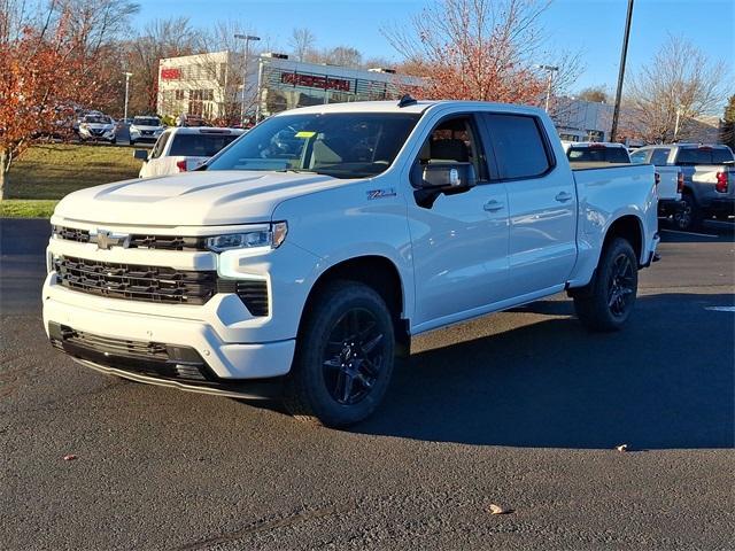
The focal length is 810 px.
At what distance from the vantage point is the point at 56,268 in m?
5.01

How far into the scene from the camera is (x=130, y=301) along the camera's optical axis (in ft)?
14.7

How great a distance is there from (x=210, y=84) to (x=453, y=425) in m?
30.5

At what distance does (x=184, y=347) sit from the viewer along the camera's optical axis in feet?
14.0

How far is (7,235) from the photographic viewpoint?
40.5 ft

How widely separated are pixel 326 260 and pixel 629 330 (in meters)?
4.37

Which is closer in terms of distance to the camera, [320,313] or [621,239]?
[320,313]

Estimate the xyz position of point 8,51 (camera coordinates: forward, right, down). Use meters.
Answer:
(17.86, -7.92, -4.96)

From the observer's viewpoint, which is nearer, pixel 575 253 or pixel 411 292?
pixel 411 292

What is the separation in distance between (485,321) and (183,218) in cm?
436

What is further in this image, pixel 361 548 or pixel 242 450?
pixel 242 450

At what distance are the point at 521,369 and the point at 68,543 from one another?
3.89 metres

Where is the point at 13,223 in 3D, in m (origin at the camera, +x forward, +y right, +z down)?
(13.90, -6.09, -0.90)

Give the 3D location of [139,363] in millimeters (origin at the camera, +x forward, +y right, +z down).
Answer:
(4434, -1250, 482)

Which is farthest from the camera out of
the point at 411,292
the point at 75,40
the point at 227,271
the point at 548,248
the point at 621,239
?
the point at 75,40

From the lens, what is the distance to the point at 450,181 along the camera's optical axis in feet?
17.0

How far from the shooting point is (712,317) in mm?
8547

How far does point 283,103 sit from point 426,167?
3604cm

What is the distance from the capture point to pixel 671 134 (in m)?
39.7

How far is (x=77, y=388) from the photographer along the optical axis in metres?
5.55

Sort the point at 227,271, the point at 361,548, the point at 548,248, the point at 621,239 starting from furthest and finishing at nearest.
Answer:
1. the point at 621,239
2. the point at 548,248
3. the point at 227,271
4. the point at 361,548

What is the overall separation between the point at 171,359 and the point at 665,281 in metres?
8.39

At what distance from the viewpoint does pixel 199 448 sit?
4.57 m
